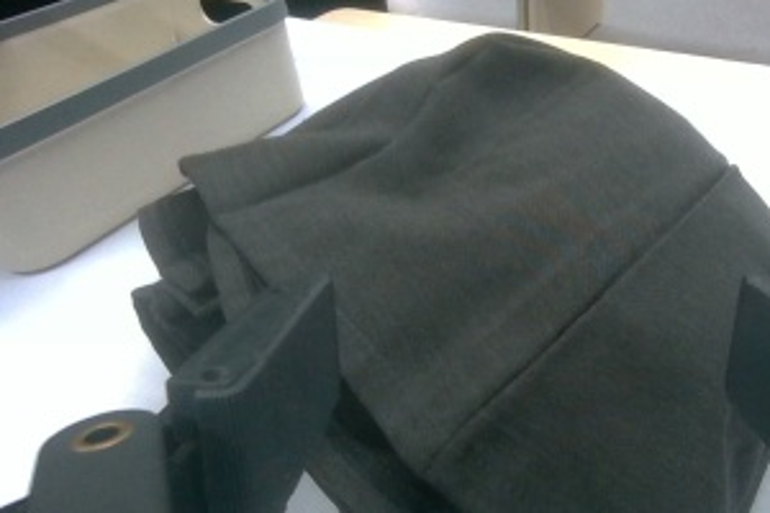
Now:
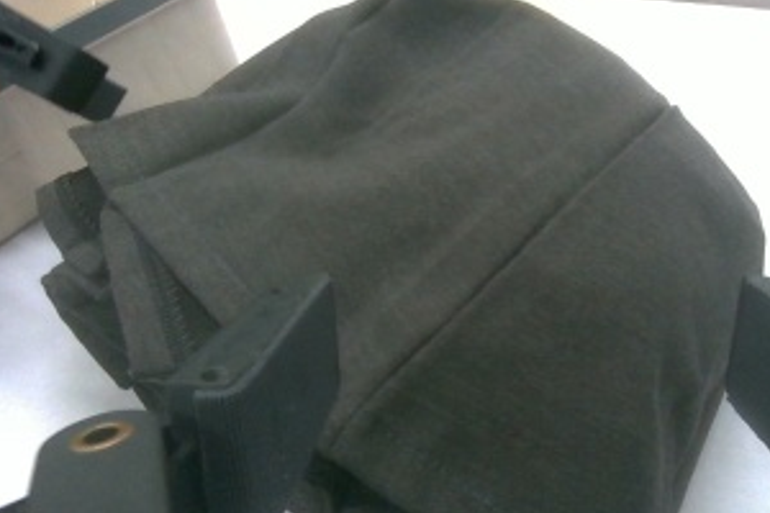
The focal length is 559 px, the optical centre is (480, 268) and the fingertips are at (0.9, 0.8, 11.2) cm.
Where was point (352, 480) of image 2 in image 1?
[441, 504]
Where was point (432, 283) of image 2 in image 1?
[518, 323]
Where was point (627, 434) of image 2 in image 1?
[699, 477]
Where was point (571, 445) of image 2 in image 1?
[646, 483]
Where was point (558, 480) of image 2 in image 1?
out of view
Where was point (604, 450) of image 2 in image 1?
[677, 491]
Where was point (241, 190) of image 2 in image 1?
[337, 223]
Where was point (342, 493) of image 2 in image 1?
out of view
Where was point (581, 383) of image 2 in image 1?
[656, 426]
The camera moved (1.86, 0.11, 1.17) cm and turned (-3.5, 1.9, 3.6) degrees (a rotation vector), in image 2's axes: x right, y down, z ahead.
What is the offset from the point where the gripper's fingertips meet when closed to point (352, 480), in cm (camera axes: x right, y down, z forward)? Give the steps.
In image 1: (441, 504)
Lens distortion: small
Corrected for the turn = (441, 504) rotated by (3.5, -1.9, -3.6) degrees = (437, 468)
Disparity in x = 437 − 352 = 85 px
Pixels from centre = 437 − 480 = -43 px
Depth = (focal length × move right − pixels from centre × move ahead) / disparity = (559 × 1.86 − (-43) × 1.17) / 85 = (1039.74 − (-50.31)) / 85 = 1090.05 / 85 = 12.8 cm
Right of the camera = (x − centre x) × depth / focal length = (352 − 480) × 12.8 / 559 = -2.9 cm
Down from the camera = (y − centre y) × depth / focal length = (480 − 268) × 12.8 / 559 = 4.9 cm
Offset = (right, down, depth) − fingertips = (-2.9, 4.9, 12.8) − (0.9, 0.8, 11.2) = (-3.8, 4.1, 1.6) cm
If I closed now, would that point be between the fingertips? no
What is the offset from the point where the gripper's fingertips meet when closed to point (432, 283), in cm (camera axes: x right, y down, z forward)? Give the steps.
In image 1: (518, 323)
Lens distortion: small
Corrected for the turn = (518, 323) rotated by (3.5, -1.9, -3.6) degrees = (502, 287)
Disparity in x = 502 − 432 = 70 px
Pixels from centre = 502 − 480 = 22 px
Depth = (focal length × move right − pixels from centre × move ahead) / disparity = (559 × 1.86 − 22 × 1.17) / 70 = (1039.74 − 25.74) / 70 = 1014 / 70 = 14.5 cm
Right of the camera = (x − centre x) × depth / focal length = (432 − 480) × 14.5 / 559 = -1.2 cm
Down from the camera = (y − centre y) × depth / focal length = (283 − 268) × 14.5 / 559 = 0.4 cm
Offset = (right, down, depth) − fingertips = (-1.2, 0.4, 14.5) − (0.9, 0.8, 11.2) = (-2.1, -0.4, 3.3) cm
If I closed now, would that point be between the fingertips? no
